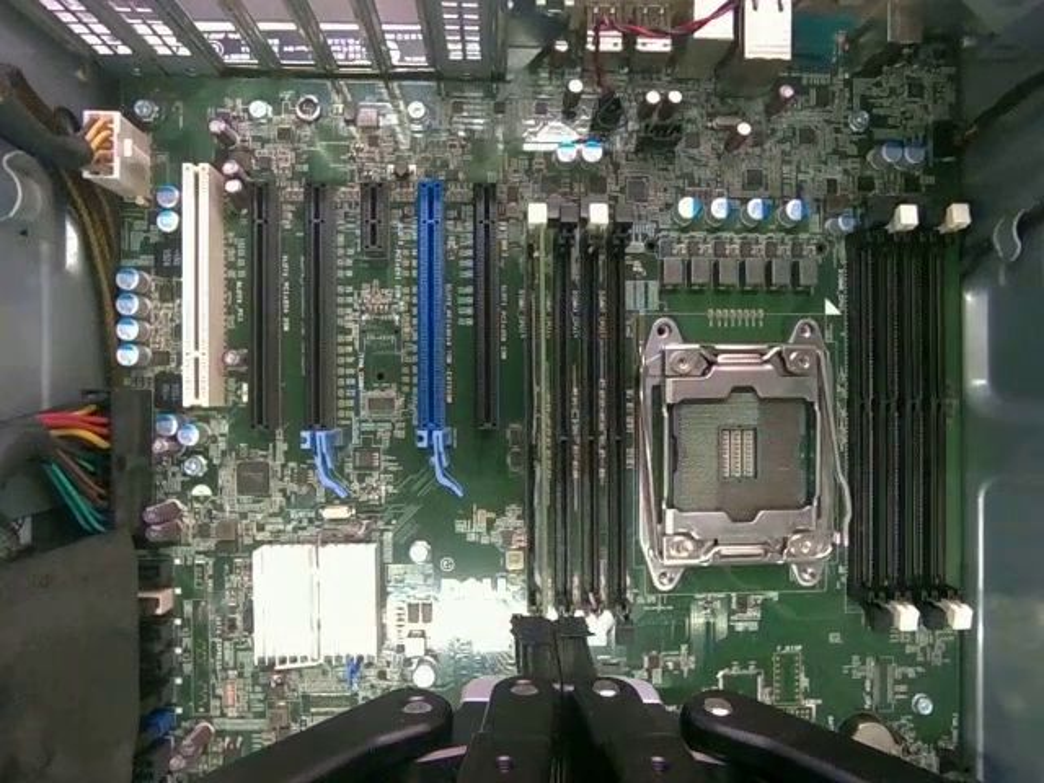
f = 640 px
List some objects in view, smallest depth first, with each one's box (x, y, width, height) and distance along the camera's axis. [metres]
white PCI slot: [181, 163, 44, 245]; 0.226 m
cylindrical capacitor: [116, 318, 36, 25]; 0.230 m
cylindrical capacitor: [116, 344, 36, 25]; 0.230 m
cylindrical capacitor: [114, 292, 38, 26]; 0.230 m
cylindrical capacitor: [116, 268, 36, 26]; 0.231 m
cylindrical capacitor: [155, 209, 24, 24]; 0.231 m
cylindrical capacitor: [176, 421, 34, 28]; 0.232 m
black PCIe slot: [250, 183, 32, 246]; 0.233 m
cylindrical capacitor: [563, 78, 21, 36]; 0.234 m
blue expansion slot: [416, 179, 47, 319]; 0.234 m
cylindrical capacitor: [638, 90, 24, 31]; 0.235 m
black RAM slot: [361, 183, 27, 71]; 0.236 m
cylindrical capacitor: [765, 83, 33, 34]; 0.238 m
black PCIe slot: [303, 184, 35, 247]; 0.238 m
cylindrical capacitor: [724, 121, 30, 32]; 0.239 m
black PCIe slot: [473, 184, 28, 245]; 0.239 m
cylindrical capacitor: [739, 197, 29, 31]; 0.241 m
cylindrical capacitor: [776, 199, 31, 29]; 0.241 m
black PCIe slot: [576, 228, 28, 376]; 0.243 m
cylindrical capacitor: [866, 142, 38, 28]; 0.243 m

